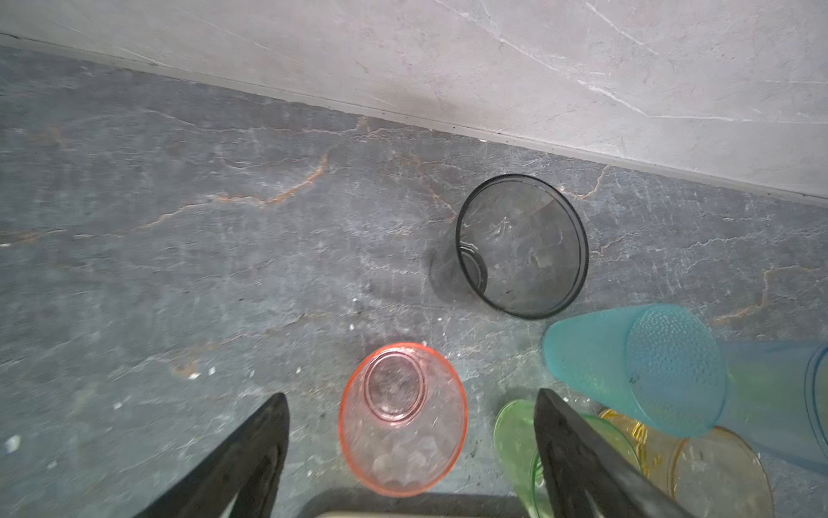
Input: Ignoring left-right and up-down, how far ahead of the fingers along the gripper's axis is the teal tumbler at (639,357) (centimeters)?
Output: The teal tumbler at (639,357) is 7.9 centimeters ahead.
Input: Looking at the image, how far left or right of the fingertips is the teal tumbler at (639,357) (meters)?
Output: Looks like 0.151 meters to the right.
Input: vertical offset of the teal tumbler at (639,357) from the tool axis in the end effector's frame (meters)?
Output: Move the gripper 0.059 meters down.
